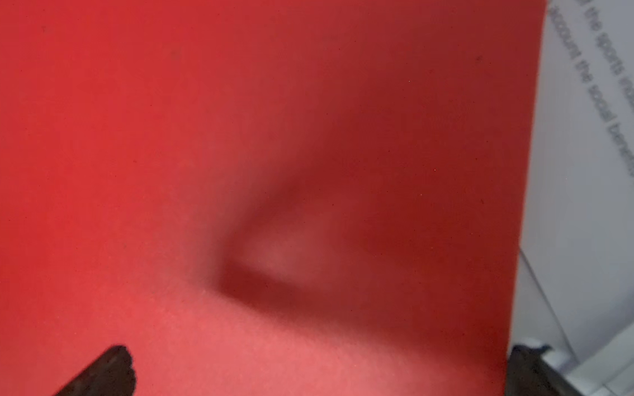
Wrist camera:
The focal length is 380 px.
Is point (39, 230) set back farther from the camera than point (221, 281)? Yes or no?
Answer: Yes.
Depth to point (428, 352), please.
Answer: 10.5 cm.
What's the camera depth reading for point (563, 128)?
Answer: 9.6 cm.
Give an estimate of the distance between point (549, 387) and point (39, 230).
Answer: 16.8 cm.
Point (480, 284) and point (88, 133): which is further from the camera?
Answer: Point (88, 133).
